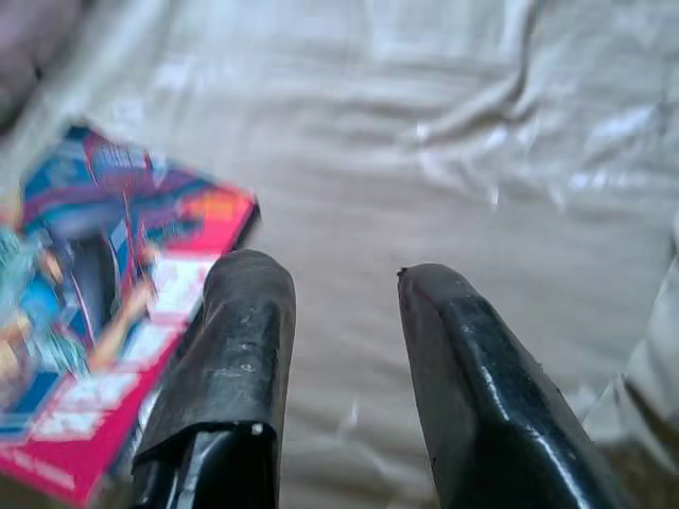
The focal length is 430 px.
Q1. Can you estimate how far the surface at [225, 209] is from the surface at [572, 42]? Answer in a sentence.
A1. Measured in 3D, the distance from the surface at [572, 42] to the surface at [225, 209] is 375 mm.

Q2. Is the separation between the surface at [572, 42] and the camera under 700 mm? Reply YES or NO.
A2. YES

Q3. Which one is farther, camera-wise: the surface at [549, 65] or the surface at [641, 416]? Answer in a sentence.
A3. Of the surface at [549, 65] and the surface at [641, 416], the one with the larger depth is the surface at [549, 65].

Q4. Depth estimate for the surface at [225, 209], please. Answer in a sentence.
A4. The camera sees the surface at [225, 209] at a depth of 304 mm.

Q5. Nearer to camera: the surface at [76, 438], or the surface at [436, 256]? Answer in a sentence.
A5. Measured from the camera, the closer of the surface at [76, 438] and the surface at [436, 256] is the surface at [76, 438].

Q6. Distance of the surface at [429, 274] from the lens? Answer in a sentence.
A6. From the lens, the surface at [429, 274] is about 86 mm away.

